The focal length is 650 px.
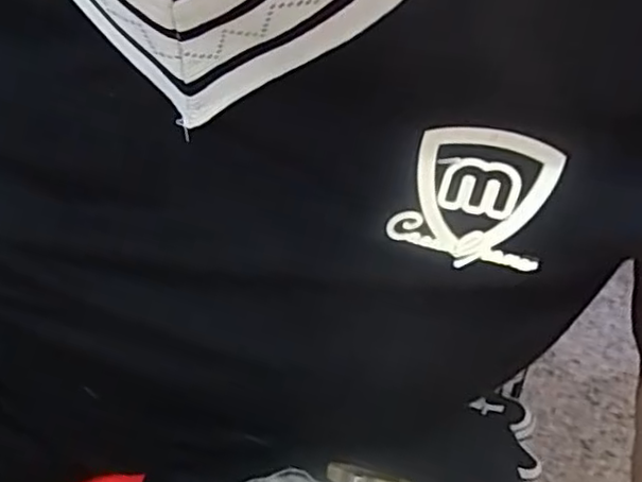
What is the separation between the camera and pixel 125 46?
6.98 inches

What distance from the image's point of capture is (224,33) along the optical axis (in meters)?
0.16

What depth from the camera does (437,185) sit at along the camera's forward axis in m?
0.19

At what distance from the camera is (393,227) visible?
0.20 metres

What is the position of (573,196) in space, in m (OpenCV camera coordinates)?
(0.059, -0.011, 0.187)

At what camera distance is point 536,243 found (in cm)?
19.2

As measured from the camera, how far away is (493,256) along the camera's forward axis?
194mm

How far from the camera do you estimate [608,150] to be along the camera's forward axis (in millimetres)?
181

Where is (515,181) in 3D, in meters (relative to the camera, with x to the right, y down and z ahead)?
(0.045, -0.015, 0.187)

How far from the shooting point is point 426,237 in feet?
0.64

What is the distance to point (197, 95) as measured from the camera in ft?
0.59
